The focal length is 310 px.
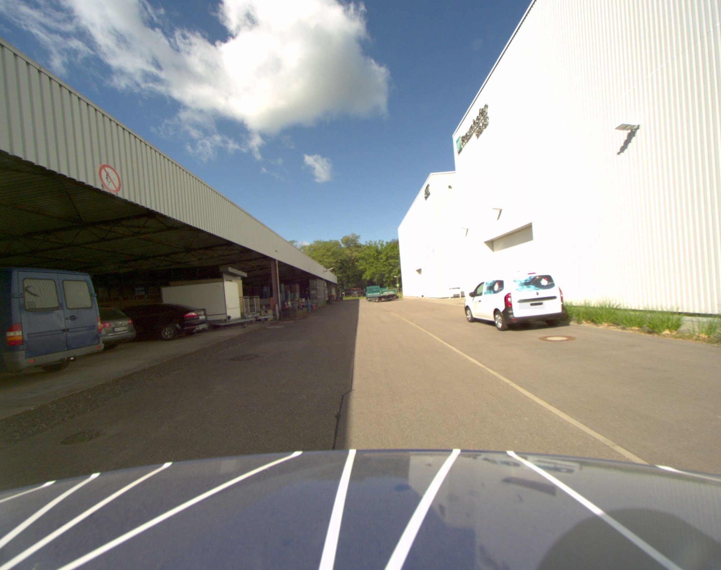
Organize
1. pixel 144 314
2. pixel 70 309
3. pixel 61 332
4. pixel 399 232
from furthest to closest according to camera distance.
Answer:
pixel 399 232
pixel 144 314
pixel 70 309
pixel 61 332

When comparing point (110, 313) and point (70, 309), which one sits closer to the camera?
point (70, 309)

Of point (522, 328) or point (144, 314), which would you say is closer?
point (522, 328)

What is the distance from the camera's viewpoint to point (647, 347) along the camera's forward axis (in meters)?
6.83

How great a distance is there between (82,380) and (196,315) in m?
5.62

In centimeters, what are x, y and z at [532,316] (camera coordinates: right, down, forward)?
(497, 92, 905)

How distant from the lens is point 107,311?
9.75m

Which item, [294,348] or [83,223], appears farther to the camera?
[83,223]

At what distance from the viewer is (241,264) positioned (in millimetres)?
29701

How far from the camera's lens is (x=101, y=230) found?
13083 millimetres

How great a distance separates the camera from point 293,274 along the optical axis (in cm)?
4979

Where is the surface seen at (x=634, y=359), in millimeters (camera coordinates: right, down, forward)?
(5352, 1463, 6118)

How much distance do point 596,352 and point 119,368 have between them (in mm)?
11328

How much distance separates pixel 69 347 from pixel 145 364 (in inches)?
73.5

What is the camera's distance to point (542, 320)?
9000 mm

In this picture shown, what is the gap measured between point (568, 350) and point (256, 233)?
1401 centimetres

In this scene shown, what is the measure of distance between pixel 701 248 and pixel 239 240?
15298 mm

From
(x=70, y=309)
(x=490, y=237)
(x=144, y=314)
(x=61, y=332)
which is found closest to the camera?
(x=61, y=332)

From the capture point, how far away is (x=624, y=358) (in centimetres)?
618

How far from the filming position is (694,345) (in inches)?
250

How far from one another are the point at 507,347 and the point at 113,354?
40.2 feet

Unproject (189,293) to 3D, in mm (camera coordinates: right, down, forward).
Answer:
(-8083, 418, 14279)

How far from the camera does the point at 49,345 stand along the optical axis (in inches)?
235
